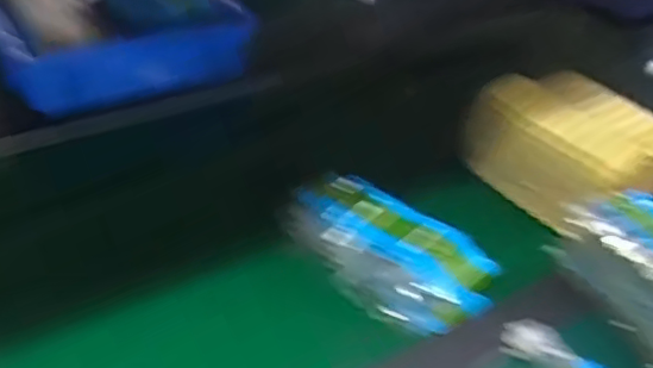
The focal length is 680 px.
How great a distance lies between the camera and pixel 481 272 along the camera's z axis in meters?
0.622

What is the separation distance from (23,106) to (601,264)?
2.056 ft

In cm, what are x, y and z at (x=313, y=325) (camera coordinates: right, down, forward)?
(-1.5, 14.9, 72.3)

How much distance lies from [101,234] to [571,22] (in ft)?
3.399

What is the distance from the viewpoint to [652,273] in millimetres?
603

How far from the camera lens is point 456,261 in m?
0.628

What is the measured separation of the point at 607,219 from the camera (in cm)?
64.7

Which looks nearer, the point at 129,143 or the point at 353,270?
the point at 353,270

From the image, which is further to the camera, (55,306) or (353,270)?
(55,306)

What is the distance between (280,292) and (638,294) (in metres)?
0.338

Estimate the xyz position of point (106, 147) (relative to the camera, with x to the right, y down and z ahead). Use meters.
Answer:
(-0.261, -0.044, 0.785)

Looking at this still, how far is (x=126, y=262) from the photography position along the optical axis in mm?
778

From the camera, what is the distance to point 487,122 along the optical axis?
30.01 inches

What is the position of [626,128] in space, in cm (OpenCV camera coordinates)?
(33.8, -6.4, 82.5)

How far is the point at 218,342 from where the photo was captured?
2.463 ft

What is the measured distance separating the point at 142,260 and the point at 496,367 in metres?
0.406

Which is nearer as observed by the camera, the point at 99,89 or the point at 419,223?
the point at 419,223

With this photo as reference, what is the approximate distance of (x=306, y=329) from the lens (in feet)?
2.379

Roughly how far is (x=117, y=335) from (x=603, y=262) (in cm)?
50.7

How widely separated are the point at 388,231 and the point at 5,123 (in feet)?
1.516

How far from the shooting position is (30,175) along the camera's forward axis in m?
0.772
